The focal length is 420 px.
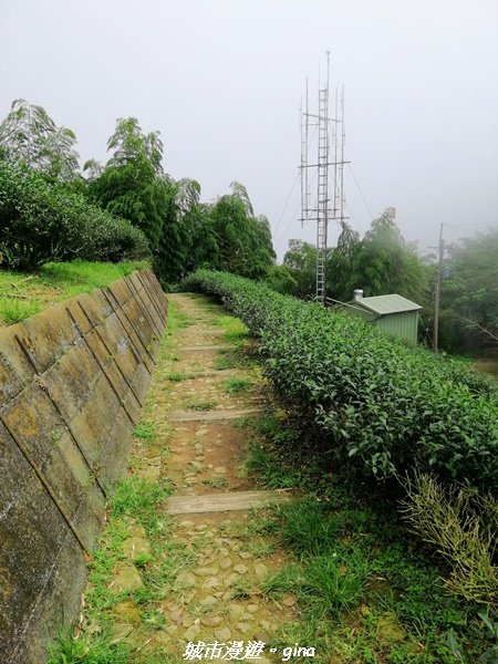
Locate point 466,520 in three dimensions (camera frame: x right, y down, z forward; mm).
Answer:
(1262, 1095, 2459)

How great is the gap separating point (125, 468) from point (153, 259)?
17029 mm

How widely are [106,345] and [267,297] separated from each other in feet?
16.1

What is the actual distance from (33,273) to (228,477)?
3.93 metres

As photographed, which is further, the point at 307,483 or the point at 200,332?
the point at 200,332

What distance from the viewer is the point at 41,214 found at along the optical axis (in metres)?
5.54

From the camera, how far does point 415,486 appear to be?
2609mm

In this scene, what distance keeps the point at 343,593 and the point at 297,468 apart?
142 centimetres

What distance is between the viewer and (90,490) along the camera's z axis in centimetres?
288

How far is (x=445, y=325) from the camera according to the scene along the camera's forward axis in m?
25.2

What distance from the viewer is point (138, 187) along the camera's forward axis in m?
18.3

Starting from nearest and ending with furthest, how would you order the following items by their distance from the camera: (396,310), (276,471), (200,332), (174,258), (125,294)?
1. (276,471)
2. (125,294)
3. (200,332)
4. (396,310)
5. (174,258)

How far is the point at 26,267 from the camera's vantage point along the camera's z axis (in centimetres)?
587

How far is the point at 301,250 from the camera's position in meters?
27.8

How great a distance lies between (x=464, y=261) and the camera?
87.5 ft

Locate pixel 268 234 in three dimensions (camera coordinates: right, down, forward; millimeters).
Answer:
(1168, -5908, 25562)

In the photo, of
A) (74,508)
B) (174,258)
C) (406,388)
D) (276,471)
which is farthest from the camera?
(174,258)

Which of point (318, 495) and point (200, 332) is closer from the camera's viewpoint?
point (318, 495)

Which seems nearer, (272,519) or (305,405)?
(272,519)

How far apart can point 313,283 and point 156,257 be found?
10.4 m

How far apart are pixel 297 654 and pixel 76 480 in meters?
1.63

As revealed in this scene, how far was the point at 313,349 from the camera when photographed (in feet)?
13.6

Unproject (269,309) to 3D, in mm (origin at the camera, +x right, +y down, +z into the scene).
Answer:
(360, -399, 7457)
